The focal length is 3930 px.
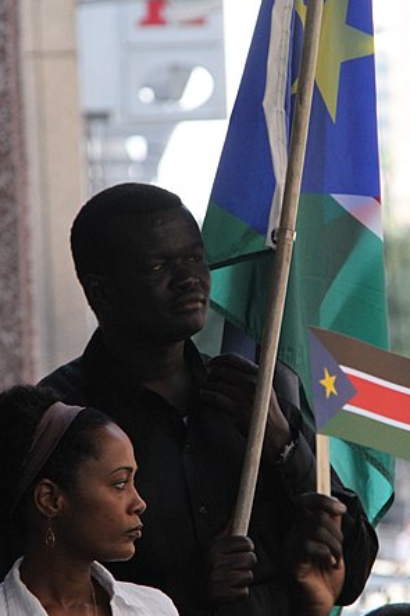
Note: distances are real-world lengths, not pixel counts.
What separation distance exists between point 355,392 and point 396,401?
129 millimetres

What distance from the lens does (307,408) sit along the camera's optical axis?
8365 millimetres

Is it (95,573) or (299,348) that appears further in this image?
(299,348)

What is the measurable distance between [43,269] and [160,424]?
751 centimetres

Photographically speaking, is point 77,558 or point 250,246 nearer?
point 77,558

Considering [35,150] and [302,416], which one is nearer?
[302,416]

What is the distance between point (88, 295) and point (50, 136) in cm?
889

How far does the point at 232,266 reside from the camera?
8703 millimetres

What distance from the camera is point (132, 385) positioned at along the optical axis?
7754mm

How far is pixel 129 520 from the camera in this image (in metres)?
6.83

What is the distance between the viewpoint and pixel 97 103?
22.4 m

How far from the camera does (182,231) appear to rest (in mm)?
7677

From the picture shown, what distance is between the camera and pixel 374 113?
8781mm

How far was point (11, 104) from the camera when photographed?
38.5 ft

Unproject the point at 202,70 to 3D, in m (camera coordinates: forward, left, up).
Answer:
(21.65, 0.02, 1.31)

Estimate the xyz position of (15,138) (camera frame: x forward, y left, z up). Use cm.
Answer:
(1186, 57, 51)

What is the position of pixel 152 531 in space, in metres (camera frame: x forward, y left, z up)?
(7.56, 0.10, -0.43)

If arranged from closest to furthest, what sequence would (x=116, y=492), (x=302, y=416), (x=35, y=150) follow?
(x=116, y=492) < (x=302, y=416) < (x=35, y=150)

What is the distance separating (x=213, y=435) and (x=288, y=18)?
4.30ft

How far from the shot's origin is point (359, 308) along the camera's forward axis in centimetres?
868

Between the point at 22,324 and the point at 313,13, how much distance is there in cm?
384

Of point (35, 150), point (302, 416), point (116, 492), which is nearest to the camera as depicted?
point (116, 492)

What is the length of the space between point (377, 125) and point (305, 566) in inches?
75.9
